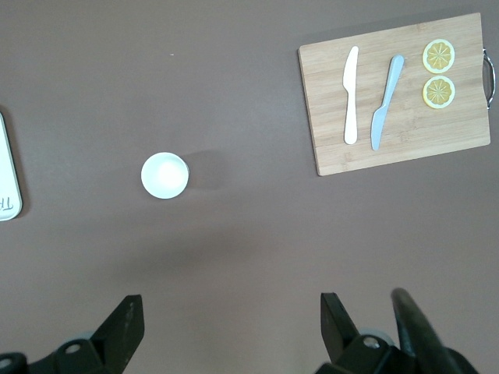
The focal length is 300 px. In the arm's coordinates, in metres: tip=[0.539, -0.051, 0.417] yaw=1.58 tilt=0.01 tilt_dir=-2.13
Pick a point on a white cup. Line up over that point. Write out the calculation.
White cup: at (165, 171)
Going straight down, the gripper lands at: (244, 194)
Error right in the image ≈ -0.135 m
Error up in the image ≈ 0.049 m
Image right, in the arm's axes = (cos(yaw), sin(yaw)) = (cos(1.58), sin(1.58)) = (-0.009, 1.000)
Image up, in the arm's axes = (-sin(yaw), cos(yaw)) = (-1.000, -0.009)
Move = error right × image right + error up × image up = -0.135 × (-0.009, 1.000) + 0.049 × (-1.000, -0.009) = (-0.048, -0.135) m
Goal = tip + move = (0.539, -0.051) + (-0.048, -0.135) = (0.491, -0.186) m
Distance to move = √((-0.048)² + (-0.135)²) = 0.143 m
Lined up before the move (within 0.02 m)? 0.143 ≥ 0.02, so no
